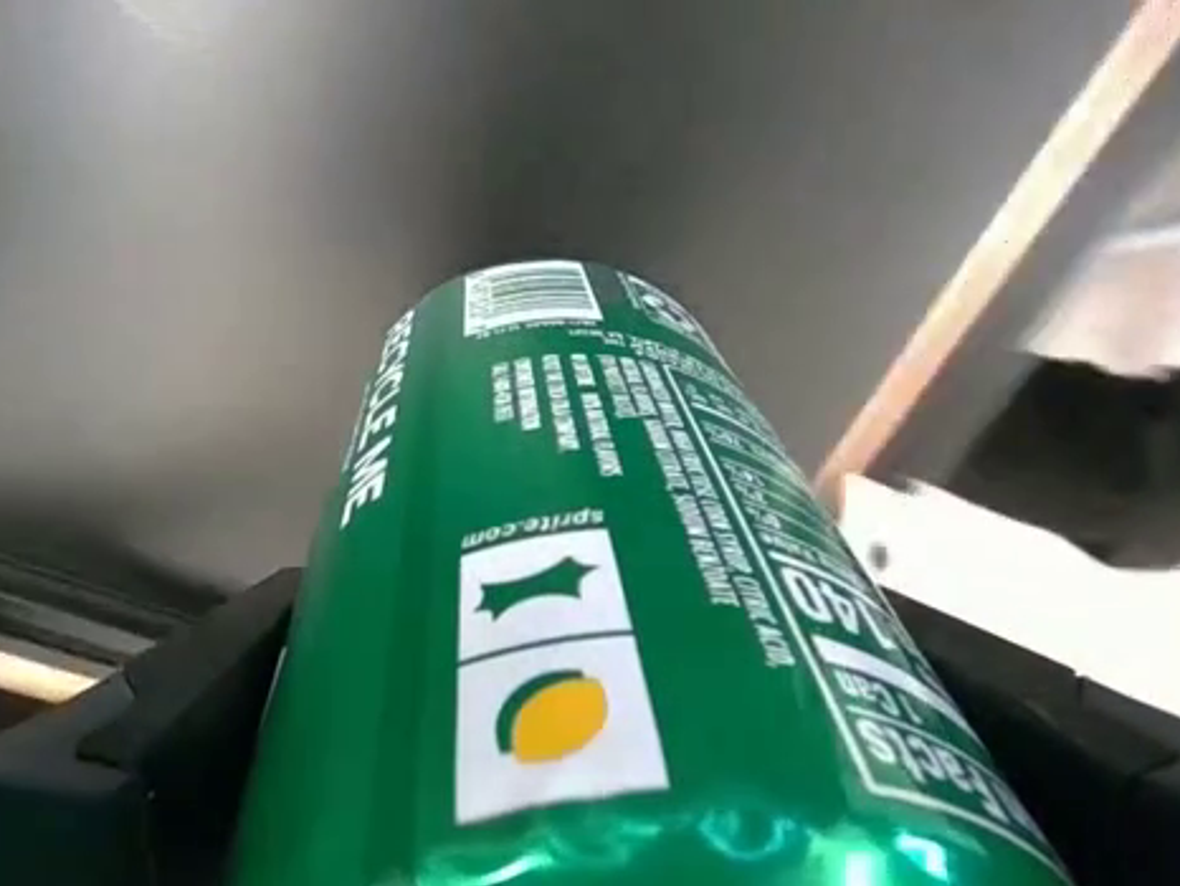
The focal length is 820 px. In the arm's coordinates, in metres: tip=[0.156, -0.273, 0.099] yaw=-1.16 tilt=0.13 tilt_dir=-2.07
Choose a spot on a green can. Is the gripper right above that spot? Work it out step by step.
Green can: pixel (583, 510)
Where the gripper would land: (499, 362)
Offset right in the picture ≈ -0.005 m (measured parallel to the ground, though from here the point appears right of the landing spot)
Offset up in the picture ≈ 0.032 m (measured parallel to the ground, though from here the point appears below the landing spot)
Picture right, in the arm's axes = (cos(yaw), sin(yaw)) = (cos(-1.16), sin(-1.16)) = (0.399, -0.917)
Picture up, in the arm's axes = (-sin(yaw), cos(yaw)) = (0.917, 0.399)
Move = offset right × picture right + offset up × picture up = -0.005 × (0.399, -0.917) + 0.032 × (0.917, 0.399) = (0.027, 0.017) m
Goal = tip + move = (0.156, -0.273) + (0.027, 0.017) = (0.183, -0.256) m
Length of the move = √(0.027² + 0.017²) = 0.032 m
Lined up (within 0.02 m)? 0.032 ≥ 0.02, so no
